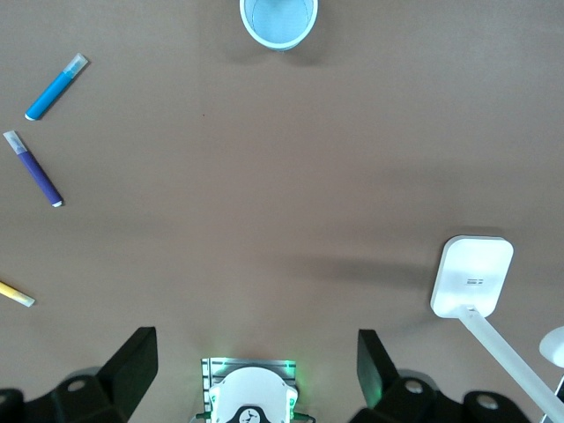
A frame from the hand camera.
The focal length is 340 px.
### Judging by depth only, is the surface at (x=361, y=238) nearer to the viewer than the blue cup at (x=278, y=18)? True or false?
False.

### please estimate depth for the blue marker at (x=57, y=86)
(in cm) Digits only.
50

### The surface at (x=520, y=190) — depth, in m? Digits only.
0.57

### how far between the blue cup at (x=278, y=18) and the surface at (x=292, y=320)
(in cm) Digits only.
52

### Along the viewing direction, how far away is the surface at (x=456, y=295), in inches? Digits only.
25

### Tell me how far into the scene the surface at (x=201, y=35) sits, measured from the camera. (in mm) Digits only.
486

